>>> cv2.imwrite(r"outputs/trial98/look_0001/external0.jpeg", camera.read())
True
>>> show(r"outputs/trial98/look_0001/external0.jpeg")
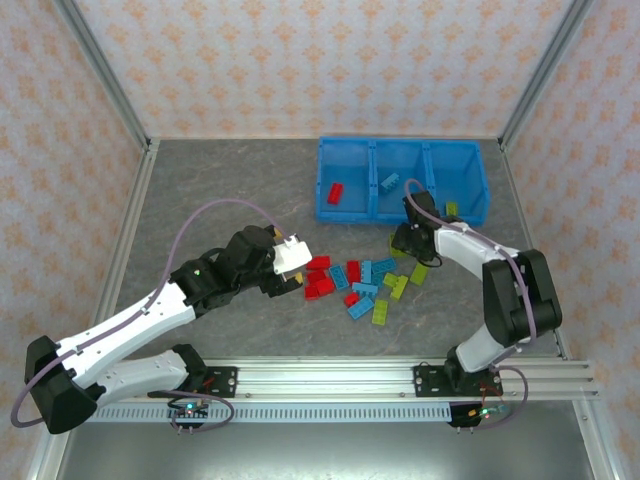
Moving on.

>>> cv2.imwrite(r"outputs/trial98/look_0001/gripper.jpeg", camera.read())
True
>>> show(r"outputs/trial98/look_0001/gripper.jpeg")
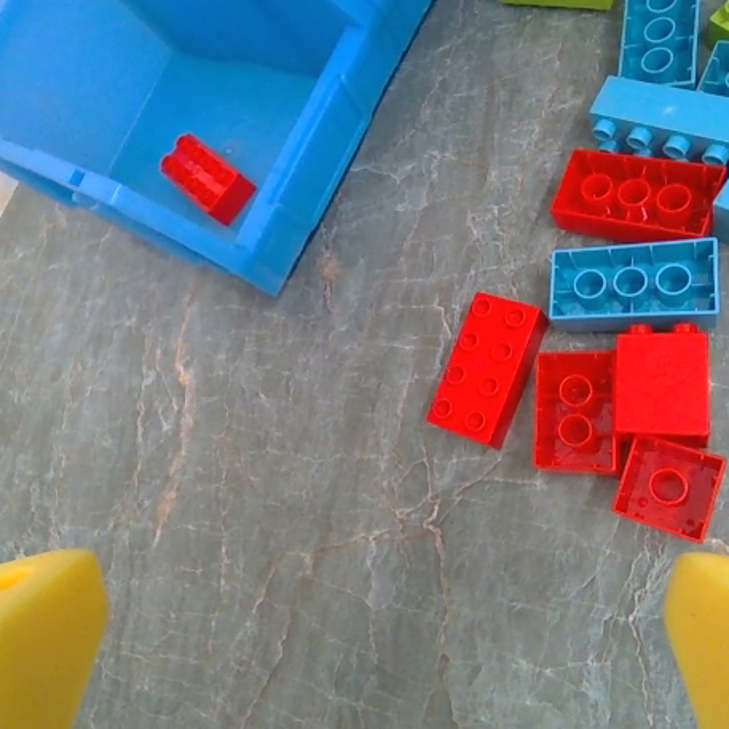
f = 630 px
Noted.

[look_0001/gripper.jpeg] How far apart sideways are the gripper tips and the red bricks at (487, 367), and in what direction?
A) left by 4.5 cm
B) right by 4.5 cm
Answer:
B
